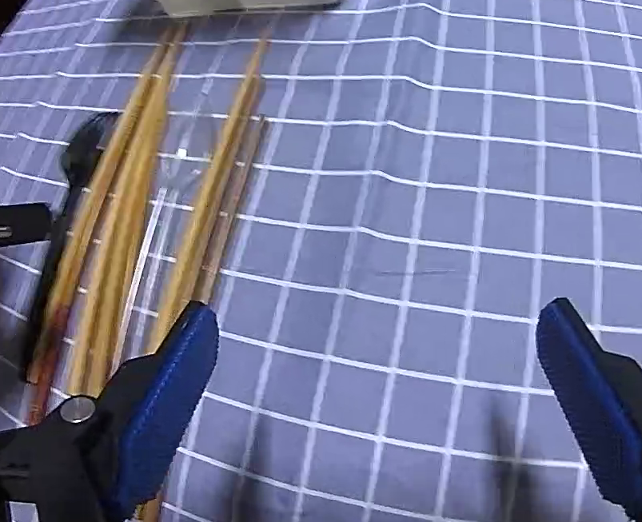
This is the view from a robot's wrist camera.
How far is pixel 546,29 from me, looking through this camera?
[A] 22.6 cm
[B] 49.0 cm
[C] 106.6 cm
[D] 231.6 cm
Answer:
[A] 22.6 cm
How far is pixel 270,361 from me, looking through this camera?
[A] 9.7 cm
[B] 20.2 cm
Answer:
[B] 20.2 cm
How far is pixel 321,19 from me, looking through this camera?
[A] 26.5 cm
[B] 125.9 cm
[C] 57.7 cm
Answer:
[A] 26.5 cm
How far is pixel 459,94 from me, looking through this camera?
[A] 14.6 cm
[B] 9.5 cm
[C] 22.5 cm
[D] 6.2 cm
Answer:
[C] 22.5 cm
